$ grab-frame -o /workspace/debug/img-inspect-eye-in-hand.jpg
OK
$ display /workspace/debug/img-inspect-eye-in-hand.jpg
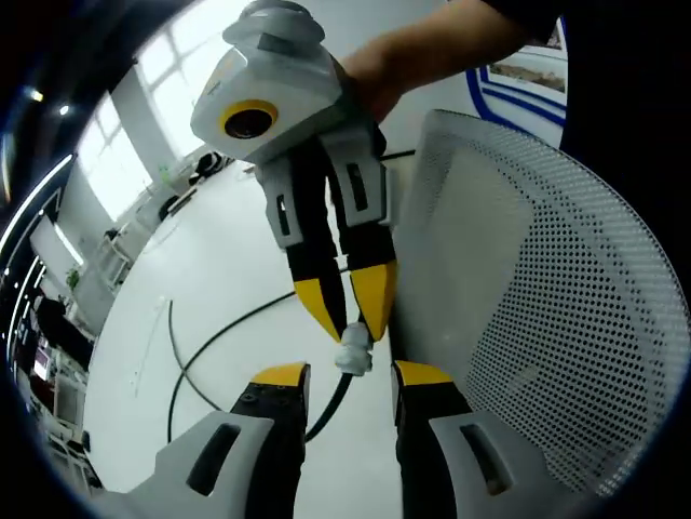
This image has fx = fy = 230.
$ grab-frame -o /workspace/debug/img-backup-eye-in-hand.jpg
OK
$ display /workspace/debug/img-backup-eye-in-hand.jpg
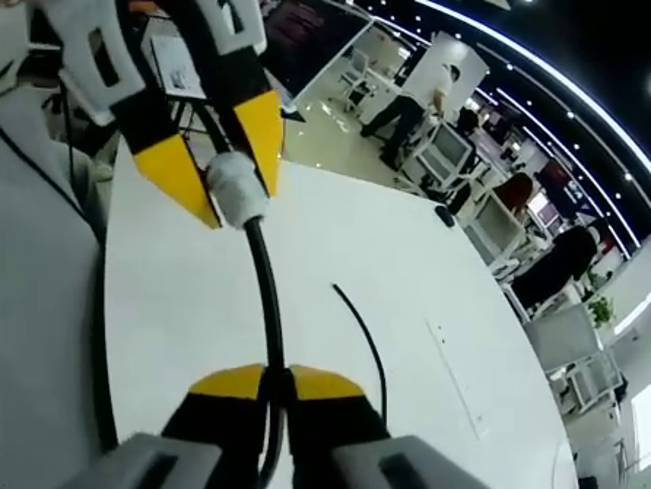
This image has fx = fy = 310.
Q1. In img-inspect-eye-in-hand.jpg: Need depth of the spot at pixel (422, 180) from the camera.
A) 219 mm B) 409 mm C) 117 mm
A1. A

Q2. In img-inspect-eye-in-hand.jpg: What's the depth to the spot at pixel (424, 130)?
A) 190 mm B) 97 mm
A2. A

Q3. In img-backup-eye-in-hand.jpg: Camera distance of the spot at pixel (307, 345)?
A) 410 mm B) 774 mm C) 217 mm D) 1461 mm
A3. A

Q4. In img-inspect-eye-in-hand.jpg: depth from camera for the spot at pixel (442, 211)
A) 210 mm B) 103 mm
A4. A

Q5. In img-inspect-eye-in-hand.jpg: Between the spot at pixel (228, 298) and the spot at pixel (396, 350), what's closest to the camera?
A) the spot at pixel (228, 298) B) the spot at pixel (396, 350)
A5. B

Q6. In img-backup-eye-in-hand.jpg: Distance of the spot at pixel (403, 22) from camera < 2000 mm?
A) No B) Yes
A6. A

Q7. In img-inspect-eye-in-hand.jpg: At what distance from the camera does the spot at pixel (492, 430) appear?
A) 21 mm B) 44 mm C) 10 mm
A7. B

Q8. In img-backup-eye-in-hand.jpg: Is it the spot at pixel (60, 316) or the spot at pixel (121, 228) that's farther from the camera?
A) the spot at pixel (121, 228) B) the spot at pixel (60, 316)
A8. A

